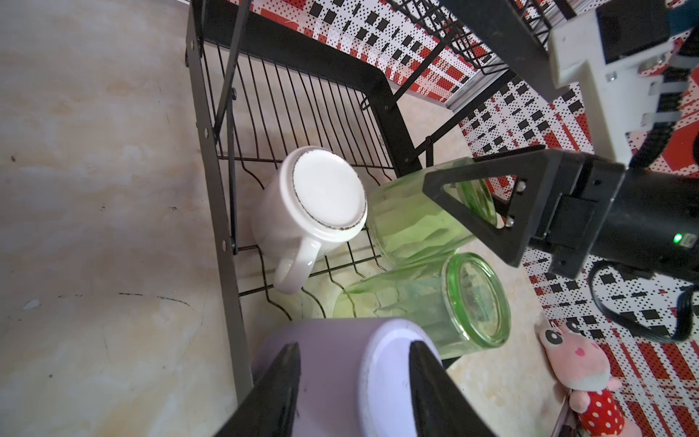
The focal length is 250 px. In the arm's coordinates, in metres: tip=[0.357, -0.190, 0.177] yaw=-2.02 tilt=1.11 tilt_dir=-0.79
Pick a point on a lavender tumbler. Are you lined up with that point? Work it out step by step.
Lavender tumbler: pixel (332, 370)
Spot straight below the gripper: (244, 368)
Offset right in the picture ≈ 0.009 m
Offset up in the picture ≈ -0.003 m
Picture right, in the arm's axes = (cos(yaw), sin(yaw)) = (cos(-2.02), sin(-2.02)) = (-0.434, -0.901)
Picture up, in the arm's axes = (-sin(yaw), cos(yaw)) = (0.901, -0.434)
Move = offset right × picture right + offset up × picture up = 0.009 × (-0.434, -0.901) + (-0.003) × (0.901, -0.434) = (-0.007, -0.007) m
New position = tip + move = (0.357, -0.190) + (-0.007, -0.007) = (0.350, -0.197) m
Distance to move = √((-0.007)² + (-0.007)²) = 0.010 m
Lined up (within 0.02 m)? 0.010 < 0.02, so yes
